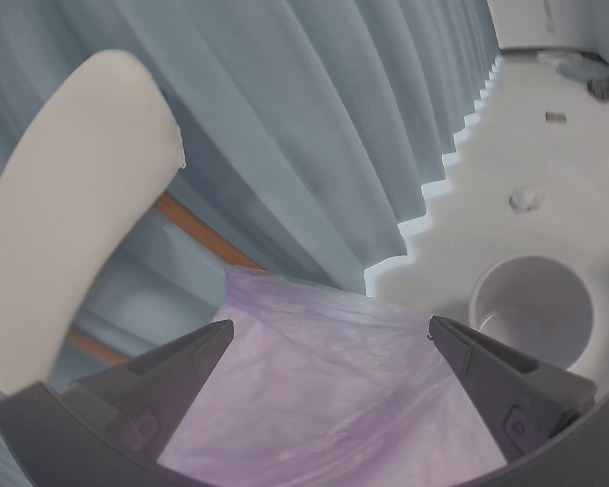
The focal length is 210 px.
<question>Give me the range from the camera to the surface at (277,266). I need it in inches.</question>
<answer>21.4 inches</answer>
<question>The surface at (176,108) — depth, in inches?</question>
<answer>8.8 inches</answer>
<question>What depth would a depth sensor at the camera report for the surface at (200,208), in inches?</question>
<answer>15.4 inches</answer>
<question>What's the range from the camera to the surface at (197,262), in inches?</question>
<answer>15.5 inches</answer>
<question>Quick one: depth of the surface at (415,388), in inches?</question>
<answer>4.5 inches</answer>
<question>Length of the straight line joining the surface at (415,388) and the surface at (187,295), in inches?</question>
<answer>17.2 inches</answer>
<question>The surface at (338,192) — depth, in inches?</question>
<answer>18.6 inches</answer>
